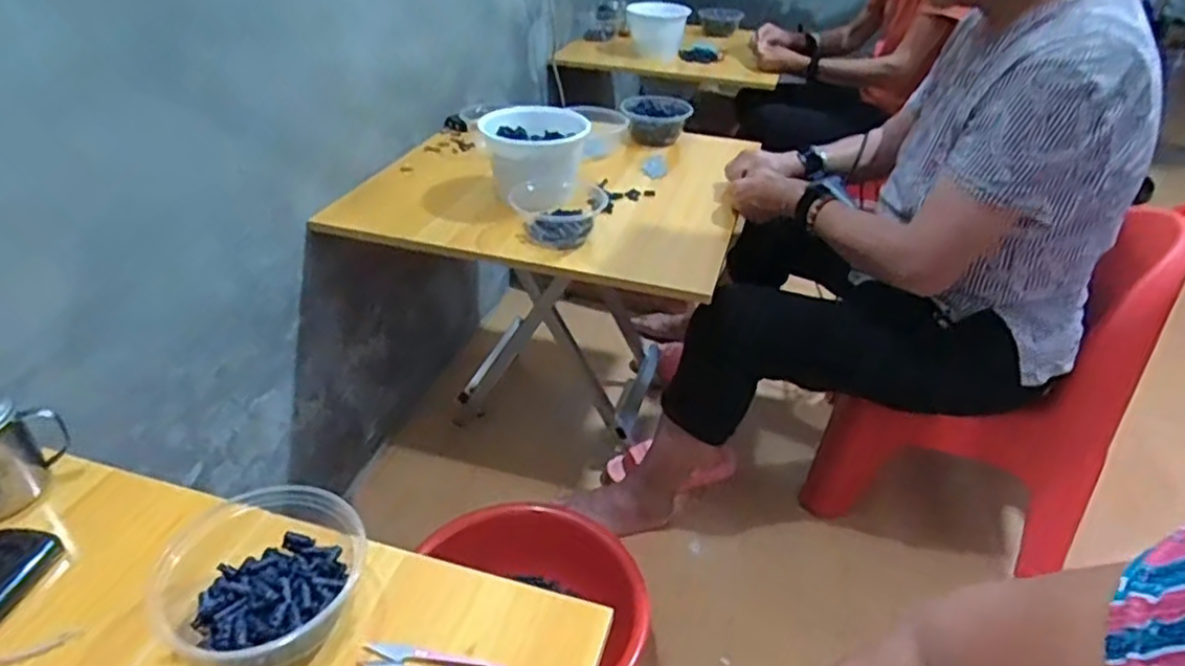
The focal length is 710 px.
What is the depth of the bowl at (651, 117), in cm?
132.8
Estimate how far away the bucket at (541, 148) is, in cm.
110.0
